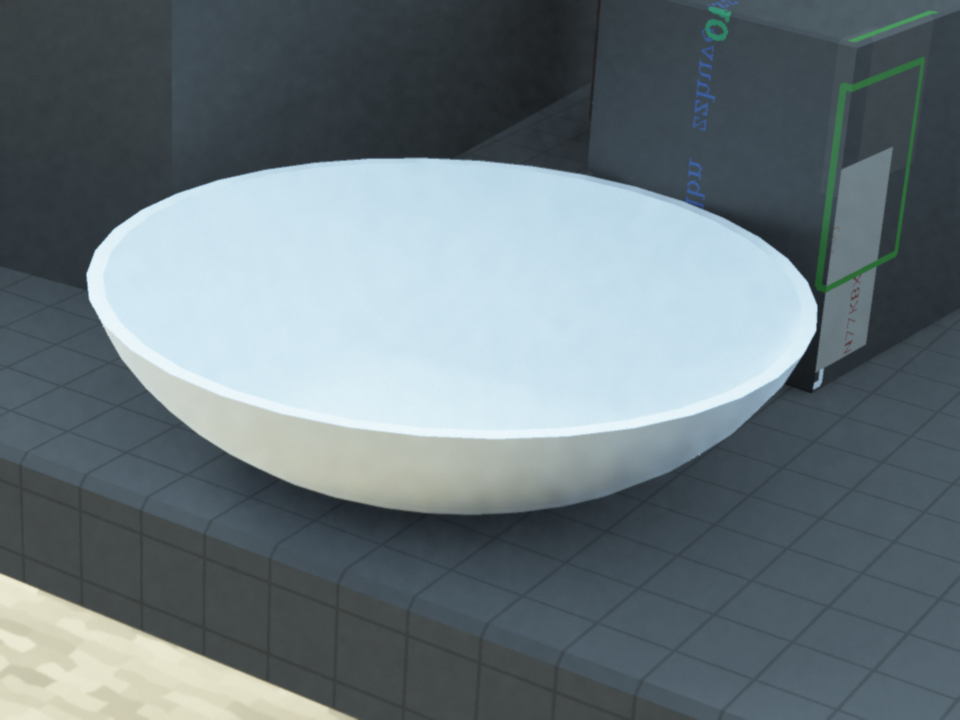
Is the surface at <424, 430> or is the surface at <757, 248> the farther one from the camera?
Between the surface at <424, 430> and the surface at <757, 248>, the object deeper in the scene is the surface at <757, 248>.

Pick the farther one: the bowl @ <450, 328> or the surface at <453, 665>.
Of the two, the bowl @ <450, 328> and the surface at <453, 665>, the farther is the bowl @ <450, 328>.

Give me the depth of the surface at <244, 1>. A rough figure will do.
The surface at <244, 1> has a depth from the camera of 50 centimetres.

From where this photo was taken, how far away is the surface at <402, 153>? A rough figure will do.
Relative to the camera, the surface at <402, 153> sits at a depth of 58 centimetres.

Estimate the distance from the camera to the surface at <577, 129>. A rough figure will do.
From the look of it, the surface at <577, 129> is 64 centimetres from the camera.

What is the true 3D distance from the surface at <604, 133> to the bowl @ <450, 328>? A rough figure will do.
The segment joining the surface at <604, 133> and the bowl @ <450, 328> has a length of 6 centimetres.

